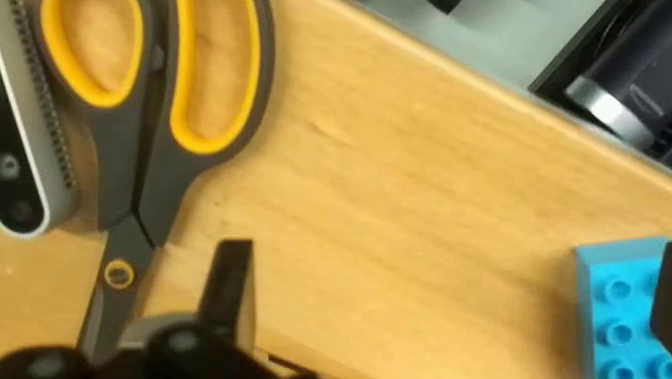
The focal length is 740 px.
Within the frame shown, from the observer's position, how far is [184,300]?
1.021 feet

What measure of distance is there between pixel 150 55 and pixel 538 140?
146 millimetres

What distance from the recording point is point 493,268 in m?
0.300

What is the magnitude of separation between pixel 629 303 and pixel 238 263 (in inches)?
7.65

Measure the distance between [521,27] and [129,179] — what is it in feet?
0.779

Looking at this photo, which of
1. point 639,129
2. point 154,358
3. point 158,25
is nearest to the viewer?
point 154,358

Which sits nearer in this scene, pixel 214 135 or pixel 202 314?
pixel 202 314

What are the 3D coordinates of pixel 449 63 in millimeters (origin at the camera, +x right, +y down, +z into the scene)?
(42, -47, 279)

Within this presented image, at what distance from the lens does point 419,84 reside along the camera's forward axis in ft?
0.919

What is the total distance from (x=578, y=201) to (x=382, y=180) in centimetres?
7.6

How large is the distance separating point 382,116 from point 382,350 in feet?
0.332

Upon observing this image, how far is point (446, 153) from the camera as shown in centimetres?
28.7

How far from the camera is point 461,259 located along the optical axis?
0.983 feet

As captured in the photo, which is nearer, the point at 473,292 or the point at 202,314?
the point at 202,314

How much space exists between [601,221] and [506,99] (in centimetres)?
6.2

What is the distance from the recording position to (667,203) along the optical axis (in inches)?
11.30

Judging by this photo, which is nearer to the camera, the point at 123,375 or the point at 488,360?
the point at 123,375

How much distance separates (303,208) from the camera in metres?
0.297

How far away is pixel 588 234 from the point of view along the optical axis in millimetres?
293

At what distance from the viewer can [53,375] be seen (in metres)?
0.100

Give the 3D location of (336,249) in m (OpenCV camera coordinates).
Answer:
(0.000, 0.024, 0.301)

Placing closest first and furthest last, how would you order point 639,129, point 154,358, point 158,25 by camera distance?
point 154,358, point 158,25, point 639,129

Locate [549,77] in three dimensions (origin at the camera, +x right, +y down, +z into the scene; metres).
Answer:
(0.116, -0.060, 0.408)
